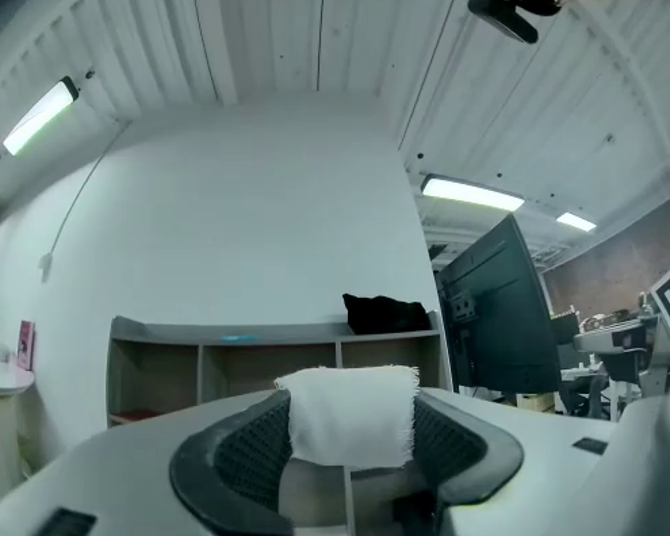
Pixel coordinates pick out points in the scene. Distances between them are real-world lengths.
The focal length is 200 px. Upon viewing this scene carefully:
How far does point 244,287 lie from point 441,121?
6.085 ft

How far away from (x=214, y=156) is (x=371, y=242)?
0.825m

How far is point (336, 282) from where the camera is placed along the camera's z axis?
23.88 inches

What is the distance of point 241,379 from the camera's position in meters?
0.478

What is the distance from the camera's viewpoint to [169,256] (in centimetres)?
60.6

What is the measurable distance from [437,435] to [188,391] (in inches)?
24.24

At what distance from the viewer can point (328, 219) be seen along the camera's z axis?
0.702m

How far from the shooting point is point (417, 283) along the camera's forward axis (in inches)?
24.84

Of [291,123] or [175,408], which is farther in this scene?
[291,123]

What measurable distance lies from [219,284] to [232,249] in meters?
0.122

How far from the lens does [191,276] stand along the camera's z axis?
1.907 ft

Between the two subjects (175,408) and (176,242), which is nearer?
(175,408)

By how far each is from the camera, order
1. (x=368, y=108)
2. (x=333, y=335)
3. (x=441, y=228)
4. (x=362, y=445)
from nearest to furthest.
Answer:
1. (x=362, y=445)
2. (x=333, y=335)
3. (x=368, y=108)
4. (x=441, y=228)

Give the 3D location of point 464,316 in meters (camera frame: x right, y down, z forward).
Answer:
(0.606, 0.218, 0.827)

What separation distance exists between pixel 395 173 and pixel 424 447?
37.72 inches

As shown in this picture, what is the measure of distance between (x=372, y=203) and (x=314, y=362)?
1.934 feet

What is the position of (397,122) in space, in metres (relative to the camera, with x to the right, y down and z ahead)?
(0.478, -1.181, 1.422)

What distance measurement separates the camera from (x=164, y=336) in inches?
19.08

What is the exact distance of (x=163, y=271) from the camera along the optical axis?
58.2 cm

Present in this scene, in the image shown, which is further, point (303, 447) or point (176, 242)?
point (176, 242)

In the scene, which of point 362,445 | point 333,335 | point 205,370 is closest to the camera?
point 362,445

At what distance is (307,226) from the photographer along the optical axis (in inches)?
26.90

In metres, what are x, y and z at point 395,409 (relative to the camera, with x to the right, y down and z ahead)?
(0.032, 0.075, 0.091)
